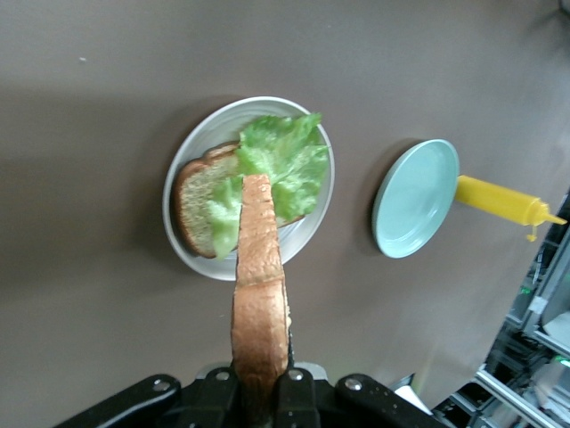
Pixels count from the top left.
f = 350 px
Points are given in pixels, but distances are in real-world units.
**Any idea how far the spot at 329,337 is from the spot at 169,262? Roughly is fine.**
Approximately 14 inches.

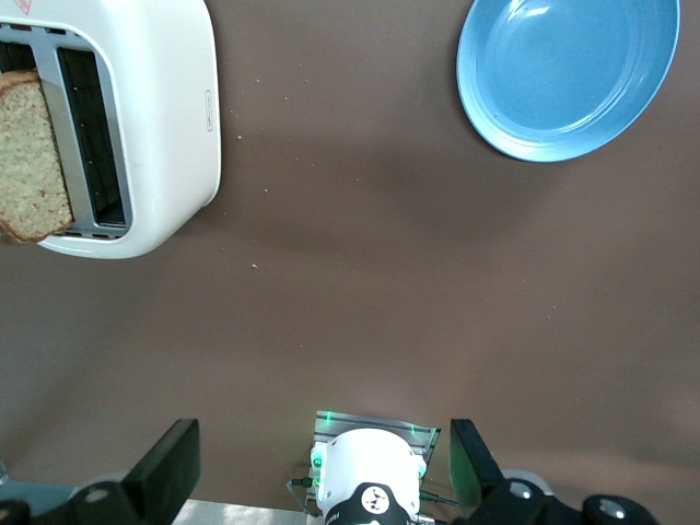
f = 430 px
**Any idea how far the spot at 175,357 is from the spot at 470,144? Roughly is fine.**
Approximately 19 inches.

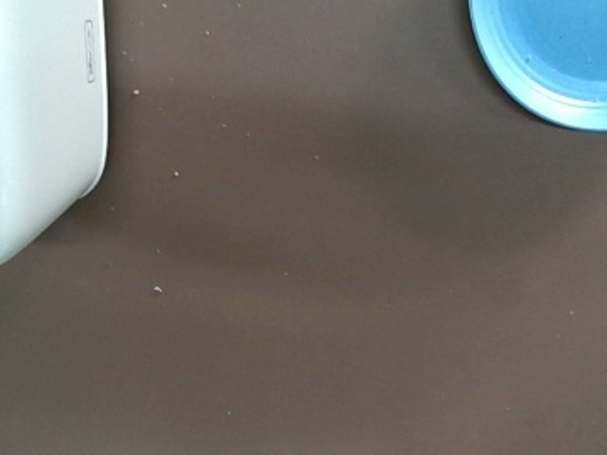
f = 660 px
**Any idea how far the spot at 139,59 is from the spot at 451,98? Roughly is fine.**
Approximately 9 inches.

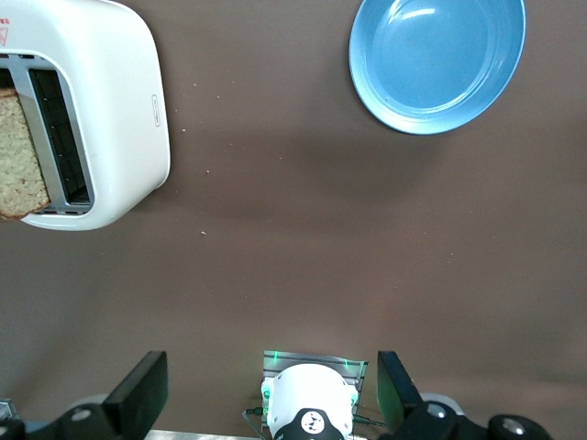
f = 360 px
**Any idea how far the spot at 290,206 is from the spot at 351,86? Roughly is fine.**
Approximately 7 inches.

